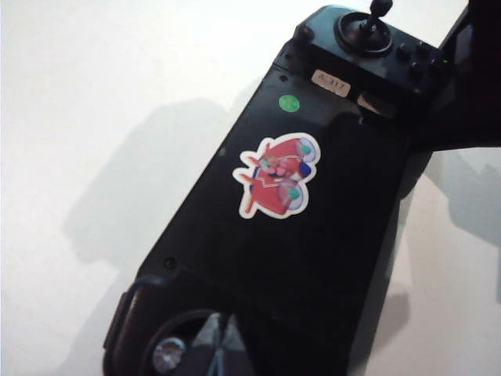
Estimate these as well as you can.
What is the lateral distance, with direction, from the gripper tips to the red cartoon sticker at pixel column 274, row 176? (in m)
Right: 0.016 metres
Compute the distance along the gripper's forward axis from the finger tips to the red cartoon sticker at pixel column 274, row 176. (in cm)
Around 6.6 centimetres
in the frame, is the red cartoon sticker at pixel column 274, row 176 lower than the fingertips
No
